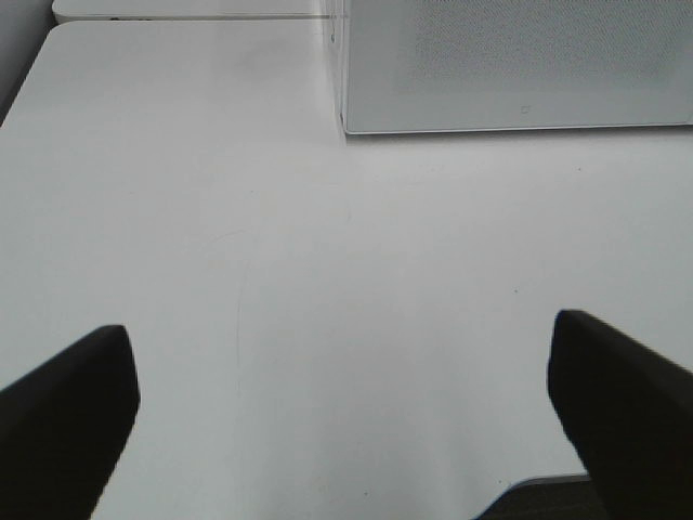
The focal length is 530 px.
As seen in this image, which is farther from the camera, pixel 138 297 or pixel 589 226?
pixel 589 226

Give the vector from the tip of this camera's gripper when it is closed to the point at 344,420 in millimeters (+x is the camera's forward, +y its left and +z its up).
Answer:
(220, 0, -85)

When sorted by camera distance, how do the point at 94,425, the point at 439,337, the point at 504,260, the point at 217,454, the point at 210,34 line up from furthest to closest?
1. the point at 210,34
2. the point at 504,260
3. the point at 439,337
4. the point at 217,454
5. the point at 94,425

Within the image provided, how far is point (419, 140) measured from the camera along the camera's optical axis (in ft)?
1.717

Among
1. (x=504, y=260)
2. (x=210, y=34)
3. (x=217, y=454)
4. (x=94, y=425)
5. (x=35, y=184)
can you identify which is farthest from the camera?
(x=210, y=34)

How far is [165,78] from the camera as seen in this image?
1.931 ft

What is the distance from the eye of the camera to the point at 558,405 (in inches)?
4.71

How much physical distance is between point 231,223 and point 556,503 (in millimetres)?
307

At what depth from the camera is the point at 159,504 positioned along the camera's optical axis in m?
0.307

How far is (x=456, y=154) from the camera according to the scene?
51.0 centimetres

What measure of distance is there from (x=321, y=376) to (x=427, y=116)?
265 mm

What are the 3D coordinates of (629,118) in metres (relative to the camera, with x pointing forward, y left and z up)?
(0.520, -0.275, 0.113)

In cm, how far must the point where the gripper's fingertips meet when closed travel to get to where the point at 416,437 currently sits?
23.8

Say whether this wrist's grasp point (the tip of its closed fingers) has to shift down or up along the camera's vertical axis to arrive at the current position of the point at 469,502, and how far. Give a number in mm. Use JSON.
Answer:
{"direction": "down", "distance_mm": 121}

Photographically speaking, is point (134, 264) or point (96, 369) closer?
point (96, 369)

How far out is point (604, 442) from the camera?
0.102 m

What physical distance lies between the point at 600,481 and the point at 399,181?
15.41 inches

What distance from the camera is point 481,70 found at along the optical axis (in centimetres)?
46.6

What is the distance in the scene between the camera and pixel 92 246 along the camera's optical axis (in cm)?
43.2

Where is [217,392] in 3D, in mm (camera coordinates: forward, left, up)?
(352, 83, -102)

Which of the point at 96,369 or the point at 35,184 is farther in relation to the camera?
the point at 35,184

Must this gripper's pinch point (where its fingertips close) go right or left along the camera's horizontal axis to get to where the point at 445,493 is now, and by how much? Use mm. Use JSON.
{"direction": "right", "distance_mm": 59}

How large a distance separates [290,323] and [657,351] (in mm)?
259

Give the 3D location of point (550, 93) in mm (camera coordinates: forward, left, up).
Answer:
(490, -188, 130)

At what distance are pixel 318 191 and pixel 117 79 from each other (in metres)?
0.281

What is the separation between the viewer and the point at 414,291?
40.7 centimetres

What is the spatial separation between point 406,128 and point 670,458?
1.465 feet
